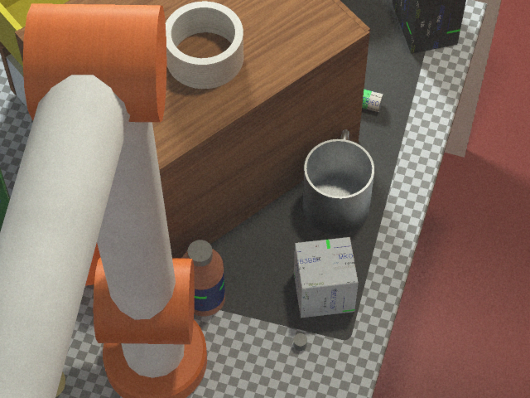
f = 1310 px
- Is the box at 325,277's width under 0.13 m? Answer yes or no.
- yes
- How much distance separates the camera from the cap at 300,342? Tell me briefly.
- I'd estimate 1.65 m.
